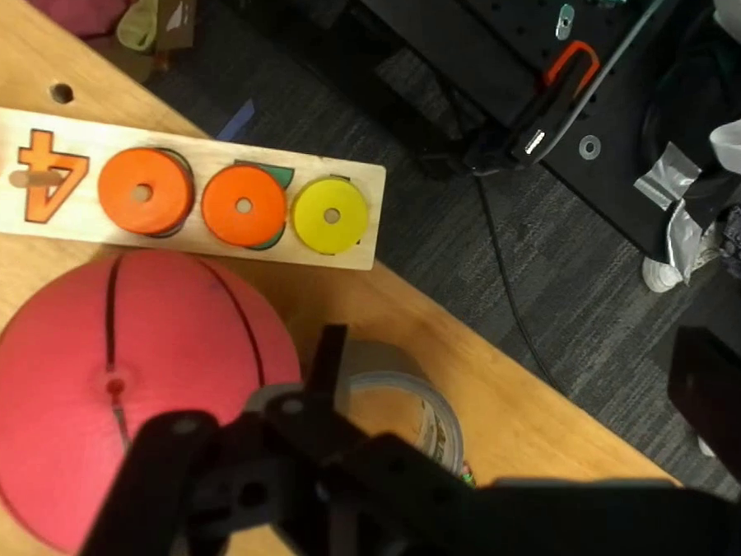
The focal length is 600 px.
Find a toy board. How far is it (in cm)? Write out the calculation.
Position in the image: (72, 141)
Edge pixels: (117, 244), (132, 128)
Apparent size = √((132 - 117)² + (244 - 128)²) = 117 px
Real size ≈ 5.3 cm
Distance from the camera = focal length · real size / apparent size = 600 · 5.3 / 117 = 27.2 cm
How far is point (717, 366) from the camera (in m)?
0.139
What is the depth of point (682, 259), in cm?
51.8
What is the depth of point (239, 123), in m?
1.141
